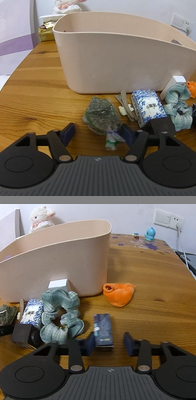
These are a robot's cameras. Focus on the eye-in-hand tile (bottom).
Is the orange cloth at <119, 294> or is the wall socket at <177, 220> the farther one from the camera? The wall socket
Is the width of the orange cloth at <119, 294> above 10cm? Yes or no? No
between the blue figurine at <150, 234> and the dark blue small box at <103, 329> which is further from camera The blue figurine
how far apart the blue figurine at <150, 234> and the white box at <59, 285> 50.5cm
Between the dark blue small box at <103, 329> and the wall socket at <177, 220>, what's the distance? 67.3cm
